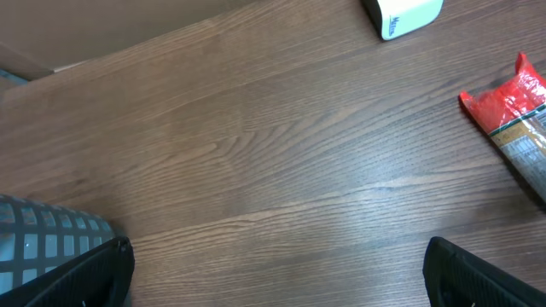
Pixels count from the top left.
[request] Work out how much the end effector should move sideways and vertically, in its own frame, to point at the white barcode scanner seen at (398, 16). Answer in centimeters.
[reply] 17.6 to the right; 7.6 up
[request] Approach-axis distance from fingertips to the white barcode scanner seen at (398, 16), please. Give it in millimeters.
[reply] 366
